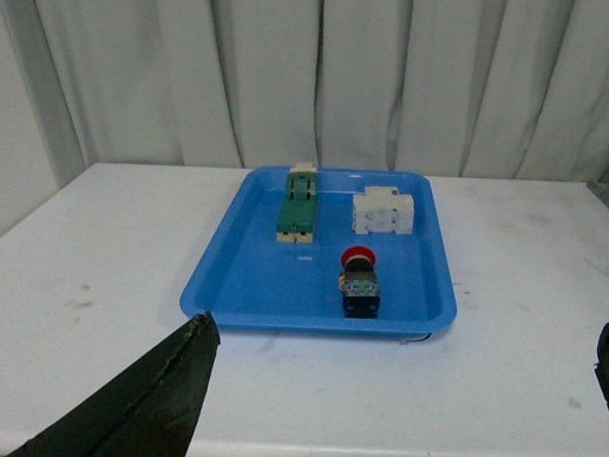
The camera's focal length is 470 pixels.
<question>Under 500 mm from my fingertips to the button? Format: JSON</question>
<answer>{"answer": true}</answer>
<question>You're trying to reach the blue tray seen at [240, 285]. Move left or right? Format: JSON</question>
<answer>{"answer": "left"}</answer>
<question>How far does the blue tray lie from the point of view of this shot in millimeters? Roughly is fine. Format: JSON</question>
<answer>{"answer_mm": 510}</answer>
